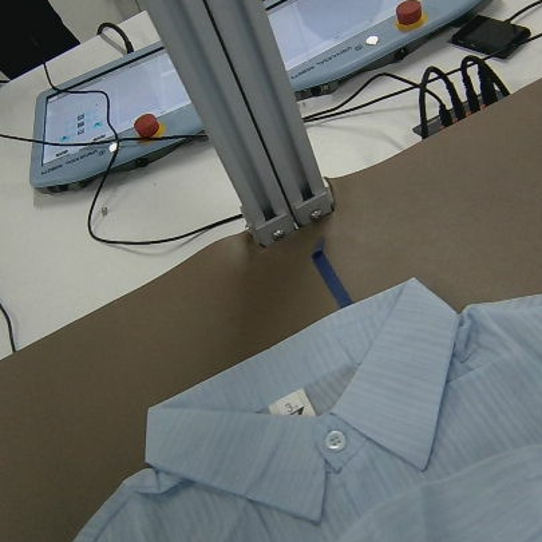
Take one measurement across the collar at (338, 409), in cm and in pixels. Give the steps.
Physical size: about 17.6 cm
Edge pixels: (194, 480), (450, 355)
Size in the image = sqrt((450 - 194)^2 + (480 - 355)^2) = 285 px
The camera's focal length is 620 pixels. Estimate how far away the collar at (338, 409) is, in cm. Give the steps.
Distance from the camera = focal length * physical size / size in the image = 620 * 17.6 / 285 = 38.3 cm
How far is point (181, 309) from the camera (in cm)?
47.5
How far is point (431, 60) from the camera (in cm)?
72.4
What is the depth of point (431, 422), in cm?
35.8
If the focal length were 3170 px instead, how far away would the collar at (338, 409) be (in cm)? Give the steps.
Distance from the camera = focal length * physical size / size in the image = 3170 * 17.6 / 285 = 195.8 cm
